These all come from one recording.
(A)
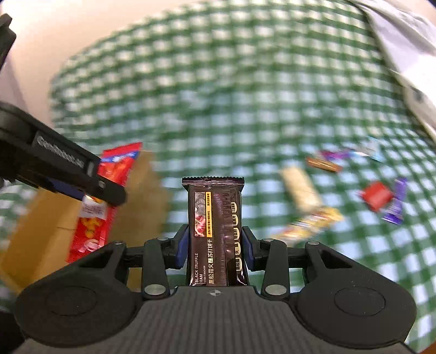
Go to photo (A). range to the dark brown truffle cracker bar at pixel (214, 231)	13cm
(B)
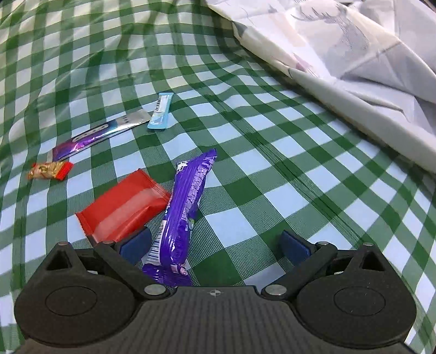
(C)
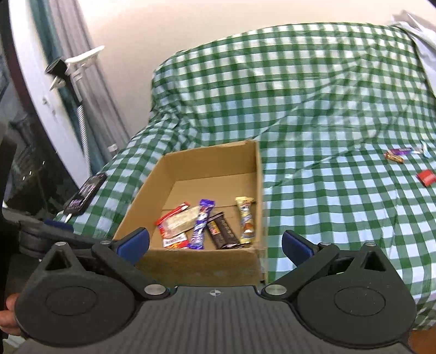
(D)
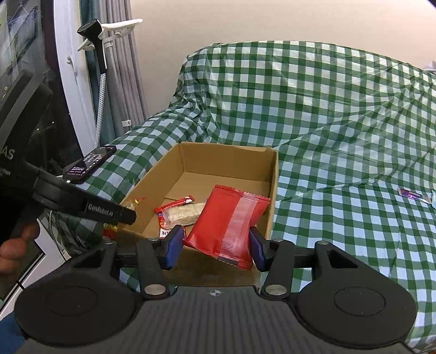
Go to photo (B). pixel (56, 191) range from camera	17cm
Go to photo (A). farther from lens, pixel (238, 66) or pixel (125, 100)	pixel (125, 100)
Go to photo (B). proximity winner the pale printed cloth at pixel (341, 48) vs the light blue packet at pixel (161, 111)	the light blue packet
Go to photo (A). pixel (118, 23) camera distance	53cm
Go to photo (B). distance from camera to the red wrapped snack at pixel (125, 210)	15cm
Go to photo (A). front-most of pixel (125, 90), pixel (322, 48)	pixel (322, 48)
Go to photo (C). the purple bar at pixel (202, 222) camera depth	42cm
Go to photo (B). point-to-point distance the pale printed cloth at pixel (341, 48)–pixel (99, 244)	58cm
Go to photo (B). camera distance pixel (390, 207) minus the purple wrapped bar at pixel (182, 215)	3cm
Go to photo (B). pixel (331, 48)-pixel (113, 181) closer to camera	pixel (113, 181)
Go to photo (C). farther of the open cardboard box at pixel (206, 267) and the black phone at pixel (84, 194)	the black phone
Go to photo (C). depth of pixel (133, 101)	104cm
